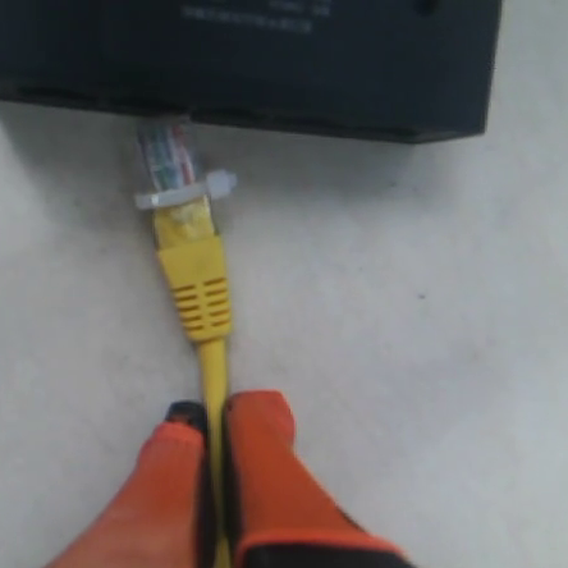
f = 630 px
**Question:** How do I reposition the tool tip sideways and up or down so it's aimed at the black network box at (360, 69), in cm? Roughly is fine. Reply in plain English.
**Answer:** About 2 centimetres to the right and 7 centimetres up.

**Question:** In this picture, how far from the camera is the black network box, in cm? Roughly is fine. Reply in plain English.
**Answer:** 10 centimetres, roughly.

